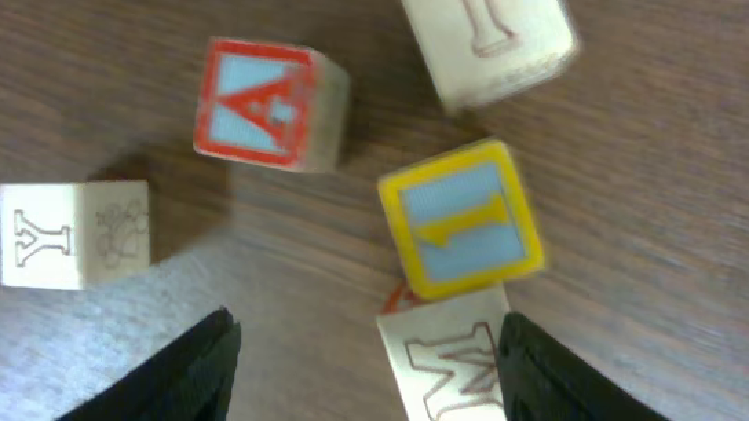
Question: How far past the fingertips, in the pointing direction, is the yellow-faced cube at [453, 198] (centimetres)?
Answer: 1.6 centimetres

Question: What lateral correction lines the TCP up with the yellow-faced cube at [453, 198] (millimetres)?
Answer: Right 20 millimetres

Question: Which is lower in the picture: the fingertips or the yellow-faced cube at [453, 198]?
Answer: The fingertips

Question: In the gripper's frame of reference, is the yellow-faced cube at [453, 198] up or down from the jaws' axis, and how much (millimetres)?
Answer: Up 24 millimetres

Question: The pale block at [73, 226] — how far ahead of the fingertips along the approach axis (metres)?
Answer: 0.035 metres

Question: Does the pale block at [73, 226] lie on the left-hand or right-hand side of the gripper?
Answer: Left

